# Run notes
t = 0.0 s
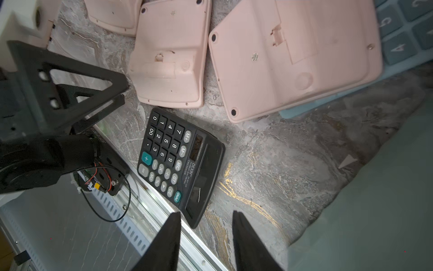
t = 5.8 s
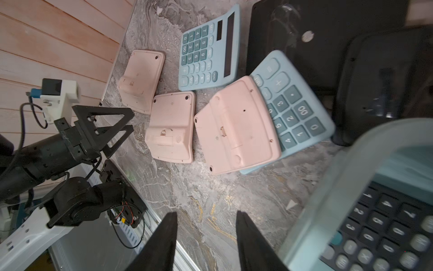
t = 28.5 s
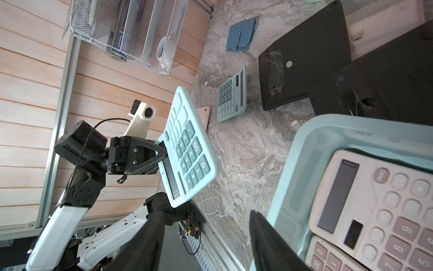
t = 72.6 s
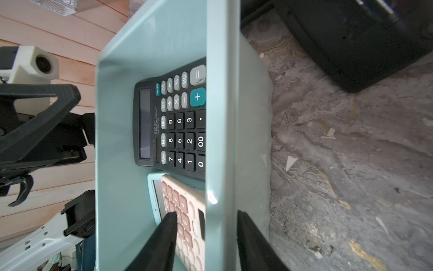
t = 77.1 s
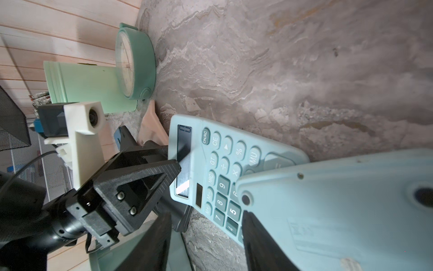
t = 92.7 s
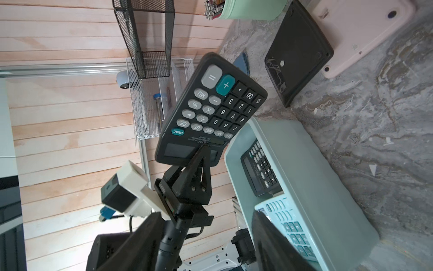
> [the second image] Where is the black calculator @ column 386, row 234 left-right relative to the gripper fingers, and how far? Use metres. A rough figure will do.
right by 0.20
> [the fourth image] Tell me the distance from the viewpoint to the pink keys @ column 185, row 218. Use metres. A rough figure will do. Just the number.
0.17
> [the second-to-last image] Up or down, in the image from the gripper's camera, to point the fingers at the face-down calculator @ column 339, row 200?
up
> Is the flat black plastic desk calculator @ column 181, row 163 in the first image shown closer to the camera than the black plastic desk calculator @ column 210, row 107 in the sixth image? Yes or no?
no
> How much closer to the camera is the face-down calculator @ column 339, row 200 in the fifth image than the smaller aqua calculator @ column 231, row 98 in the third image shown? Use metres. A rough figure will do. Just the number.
0.36
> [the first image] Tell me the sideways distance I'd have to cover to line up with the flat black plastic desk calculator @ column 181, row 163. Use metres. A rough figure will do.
left by 0.04
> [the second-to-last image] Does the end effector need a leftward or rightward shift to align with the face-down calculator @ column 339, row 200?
right
